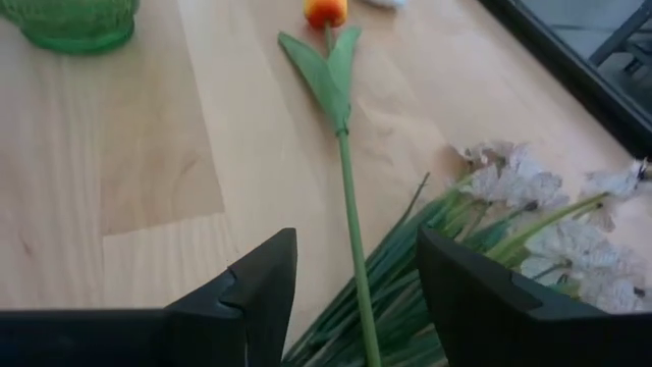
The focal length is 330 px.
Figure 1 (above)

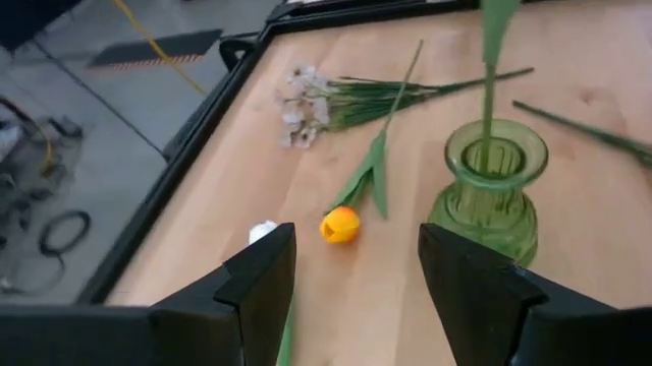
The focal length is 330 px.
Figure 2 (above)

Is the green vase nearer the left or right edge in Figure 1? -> left
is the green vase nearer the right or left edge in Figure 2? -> right
